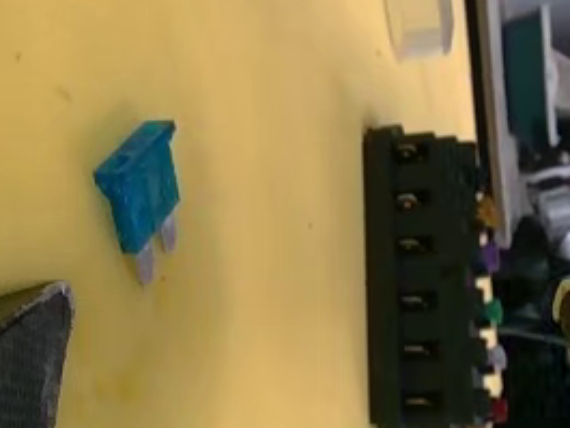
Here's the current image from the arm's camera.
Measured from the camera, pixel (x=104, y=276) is 11 cm away.
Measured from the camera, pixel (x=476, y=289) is 27 cm away.
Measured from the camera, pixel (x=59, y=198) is 11 cm away.
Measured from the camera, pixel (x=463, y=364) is 25 cm away.
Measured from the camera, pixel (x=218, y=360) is 15 cm away.
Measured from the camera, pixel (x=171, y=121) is 13 cm away.
